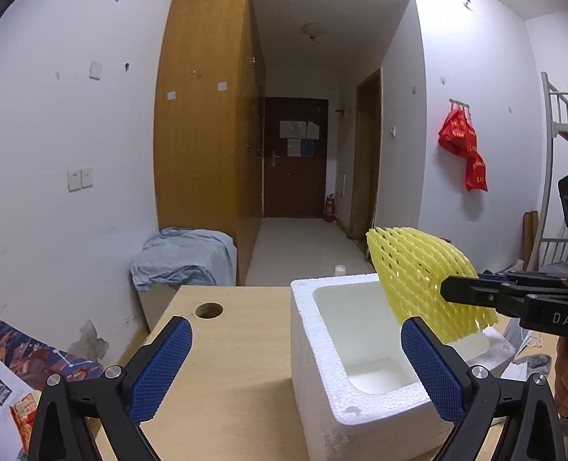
nearer the camera, the surface at (424, 300) or the surface at (229, 233) = surface at (424, 300)
deeper of the surface at (185, 120) and the surface at (275, 298) = surface at (185, 120)
the surface at (493, 203) observed depth (m) = 1.54
which nearer the surface at (101, 291) or the surface at (299, 74) = surface at (101, 291)
